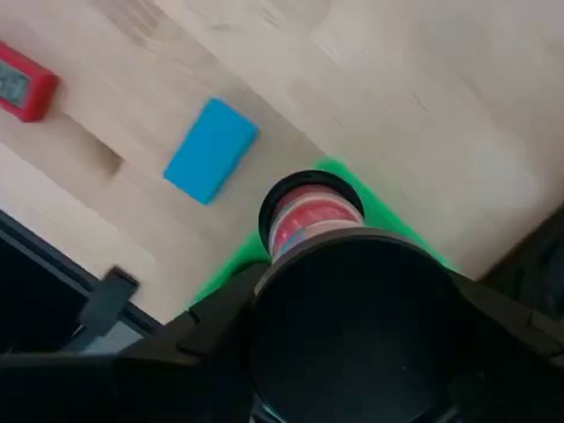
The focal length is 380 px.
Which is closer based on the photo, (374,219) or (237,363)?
(237,363)

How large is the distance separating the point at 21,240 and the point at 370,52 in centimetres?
29.4

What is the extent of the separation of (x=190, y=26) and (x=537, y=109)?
23.6 cm

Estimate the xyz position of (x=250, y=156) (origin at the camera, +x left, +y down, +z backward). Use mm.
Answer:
(22, -38, -272)

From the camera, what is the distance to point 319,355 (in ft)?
0.253

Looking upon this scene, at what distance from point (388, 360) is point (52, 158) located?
0.286 meters

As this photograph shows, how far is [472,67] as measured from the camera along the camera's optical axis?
0.242m

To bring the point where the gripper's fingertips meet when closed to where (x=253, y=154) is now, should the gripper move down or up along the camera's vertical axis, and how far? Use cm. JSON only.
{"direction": "up", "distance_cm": 5.9}

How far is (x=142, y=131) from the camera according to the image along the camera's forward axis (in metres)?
0.272

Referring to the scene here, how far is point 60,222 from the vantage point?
0.983 feet

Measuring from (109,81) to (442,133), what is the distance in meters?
0.228

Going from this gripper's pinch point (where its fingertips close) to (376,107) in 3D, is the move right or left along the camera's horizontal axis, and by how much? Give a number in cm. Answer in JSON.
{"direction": "right", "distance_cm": 4.7}

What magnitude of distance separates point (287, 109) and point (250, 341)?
0.208m

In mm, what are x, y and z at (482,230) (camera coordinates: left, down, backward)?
(-149, 14, -275)

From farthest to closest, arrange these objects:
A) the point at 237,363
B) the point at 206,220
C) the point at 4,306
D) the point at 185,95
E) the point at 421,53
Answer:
the point at 4,306 → the point at 206,220 → the point at 185,95 → the point at 421,53 → the point at 237,363

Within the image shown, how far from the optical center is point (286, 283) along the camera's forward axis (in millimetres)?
74

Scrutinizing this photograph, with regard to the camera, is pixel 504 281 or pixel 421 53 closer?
pixel 421 53

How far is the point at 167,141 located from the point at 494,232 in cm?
24.7

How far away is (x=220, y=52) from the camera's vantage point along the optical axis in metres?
0.252

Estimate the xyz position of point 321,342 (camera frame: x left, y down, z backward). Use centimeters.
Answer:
(-0.8, 2.6, -7.7)

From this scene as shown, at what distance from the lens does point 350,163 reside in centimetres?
26.8

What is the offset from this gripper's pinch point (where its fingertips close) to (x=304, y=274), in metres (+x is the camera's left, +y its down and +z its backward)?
(0.013, -0.007, 0.034)

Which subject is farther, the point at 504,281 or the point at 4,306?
the point at 4,306

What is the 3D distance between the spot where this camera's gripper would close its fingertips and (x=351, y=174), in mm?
171

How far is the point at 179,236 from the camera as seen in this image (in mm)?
296

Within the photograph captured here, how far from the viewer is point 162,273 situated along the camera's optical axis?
12.10 inches

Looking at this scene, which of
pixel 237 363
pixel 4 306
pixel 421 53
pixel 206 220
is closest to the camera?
pixel 237 363
